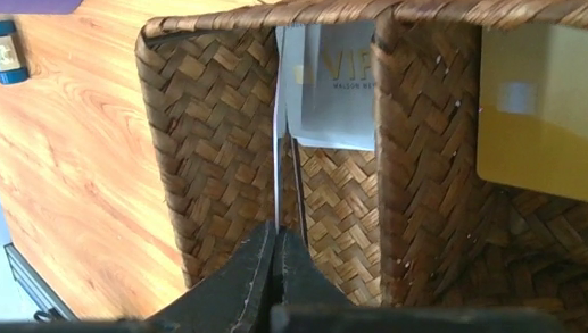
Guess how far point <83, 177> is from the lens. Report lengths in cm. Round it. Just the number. 49
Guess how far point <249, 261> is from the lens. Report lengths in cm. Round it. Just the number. 11
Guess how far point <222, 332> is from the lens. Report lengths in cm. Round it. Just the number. 7
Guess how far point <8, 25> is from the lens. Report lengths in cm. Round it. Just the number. 48
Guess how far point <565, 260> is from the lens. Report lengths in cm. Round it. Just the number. 17
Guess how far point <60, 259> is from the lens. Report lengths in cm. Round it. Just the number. 66
